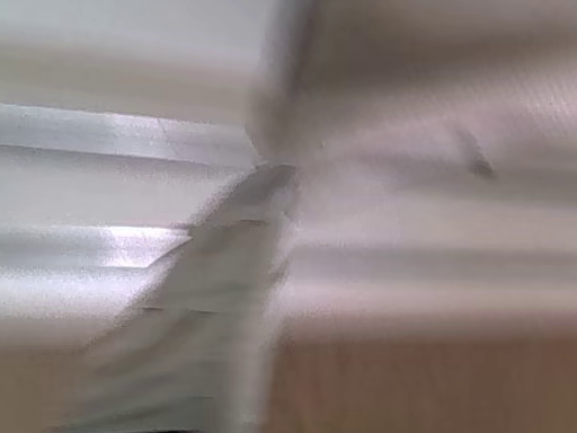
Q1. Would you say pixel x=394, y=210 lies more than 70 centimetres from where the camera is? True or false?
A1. false

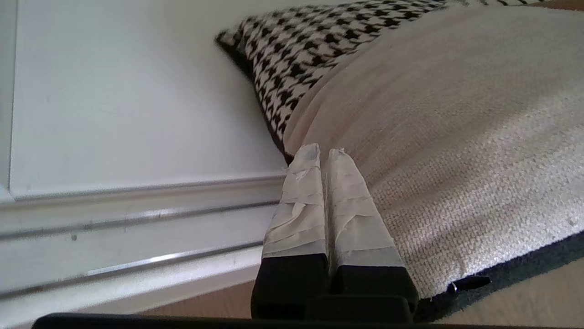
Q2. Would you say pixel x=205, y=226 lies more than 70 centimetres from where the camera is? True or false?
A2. false

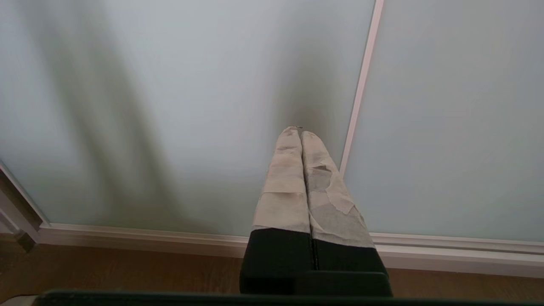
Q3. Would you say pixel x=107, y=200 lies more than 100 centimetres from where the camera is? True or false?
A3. false

